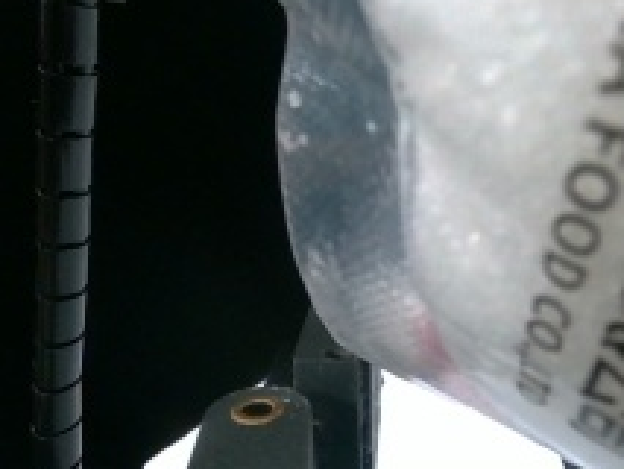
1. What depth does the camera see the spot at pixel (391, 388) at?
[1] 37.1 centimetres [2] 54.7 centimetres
1
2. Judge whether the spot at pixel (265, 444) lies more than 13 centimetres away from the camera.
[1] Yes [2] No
2
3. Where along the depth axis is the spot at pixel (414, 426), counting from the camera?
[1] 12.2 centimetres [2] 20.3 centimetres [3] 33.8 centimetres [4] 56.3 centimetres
3
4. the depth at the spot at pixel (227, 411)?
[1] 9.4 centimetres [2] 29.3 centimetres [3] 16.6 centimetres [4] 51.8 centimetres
1
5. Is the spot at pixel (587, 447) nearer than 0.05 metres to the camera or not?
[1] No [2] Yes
1
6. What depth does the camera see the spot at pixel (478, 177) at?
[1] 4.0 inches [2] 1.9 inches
2
